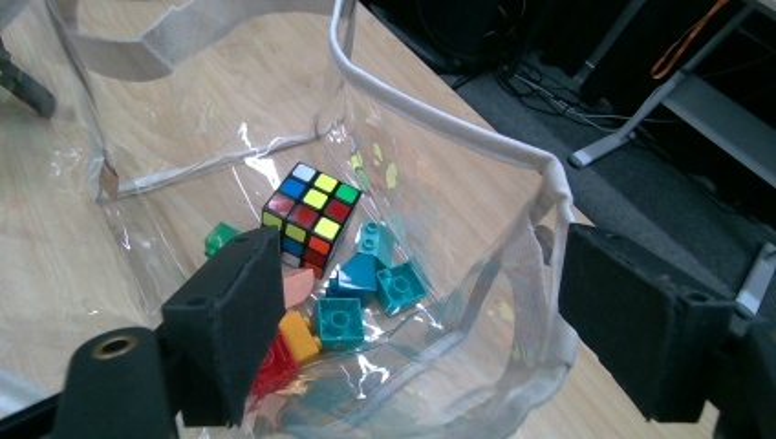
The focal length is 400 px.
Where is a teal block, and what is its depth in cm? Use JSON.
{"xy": [399, 288], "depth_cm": 32.1}
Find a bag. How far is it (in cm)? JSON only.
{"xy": [229, 92], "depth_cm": 41.3}
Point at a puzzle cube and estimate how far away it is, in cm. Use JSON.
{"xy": [312, 205], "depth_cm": 29.0}
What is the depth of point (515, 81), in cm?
190.4
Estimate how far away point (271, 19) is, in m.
0.510
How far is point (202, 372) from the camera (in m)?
0.064
